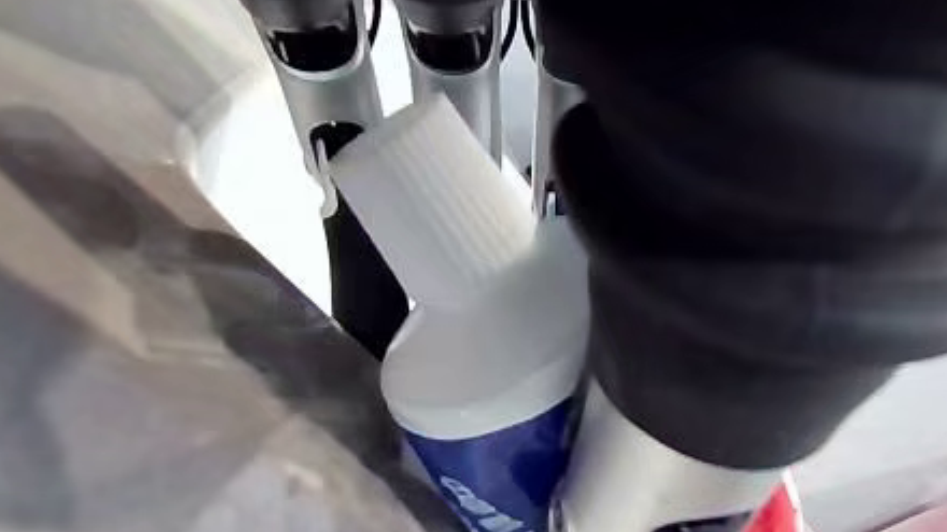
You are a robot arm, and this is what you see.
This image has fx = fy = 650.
<question>How broad is the white cap at [431, 199]? Reply in plain English.</question>
<answer>The true width of the white cap at [431, 199] is 1.0 inches.</answer>
<question>What's the distance from my viewpoint to the white cap at [431, 199]? Reply in plain English.</question>
<answer>The z-distance from the camera to the white cap at [431, 199] is 3.4 inches.</answer>
